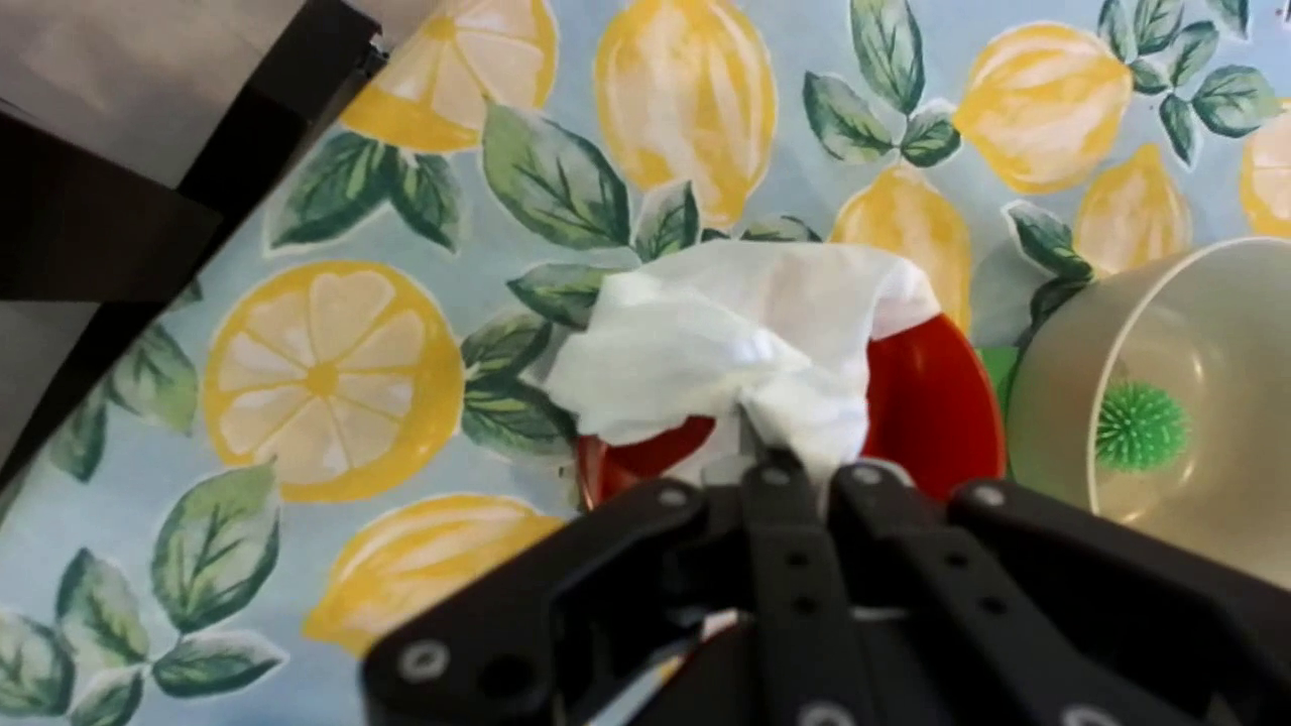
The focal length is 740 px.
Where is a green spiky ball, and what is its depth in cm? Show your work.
Position in the image: (1141, 442)
Edges: (1136, 471), (1150, 385)
Size in pixels = sqrt((1150 - 1136)**2 + (471 - 385)**2) = 87 px
Actual size ~ 3.5 cm
Depth = focal length * actual size / size in pixels = 740 * 3.5 / 87 = 29.8 cm
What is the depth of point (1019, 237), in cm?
30.9
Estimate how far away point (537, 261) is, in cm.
25.1
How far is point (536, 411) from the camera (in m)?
0.26
